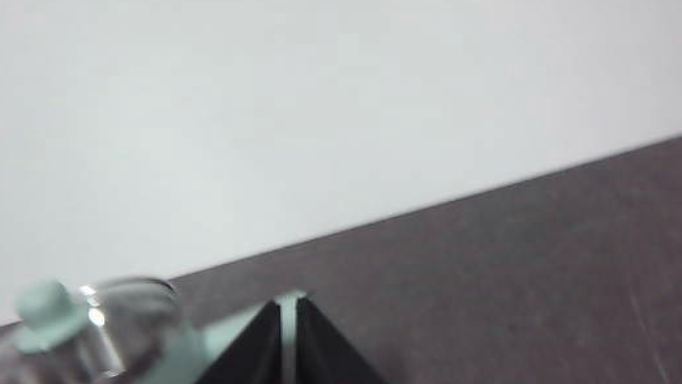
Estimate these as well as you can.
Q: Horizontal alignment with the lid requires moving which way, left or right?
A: Left.
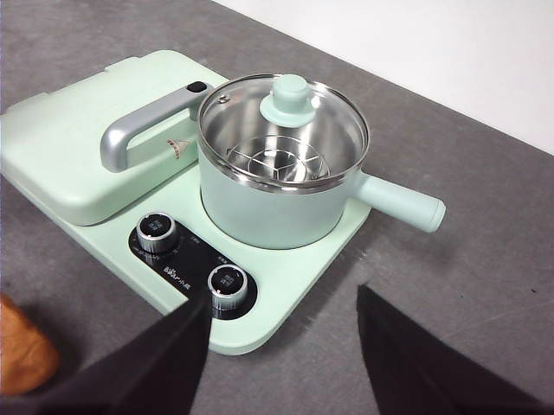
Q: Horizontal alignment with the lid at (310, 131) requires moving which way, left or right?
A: Right.
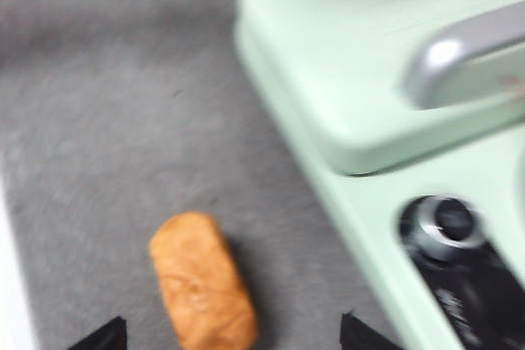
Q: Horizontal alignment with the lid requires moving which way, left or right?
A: Right.
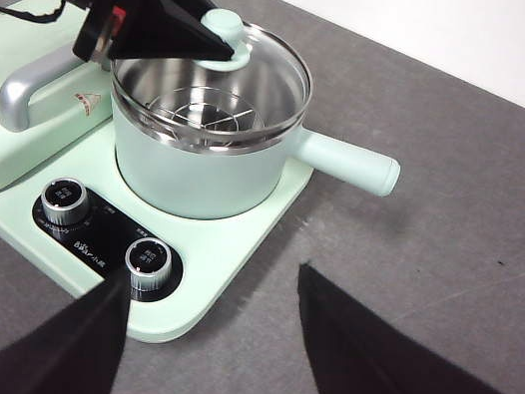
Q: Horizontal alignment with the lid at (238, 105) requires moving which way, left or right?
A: Right.
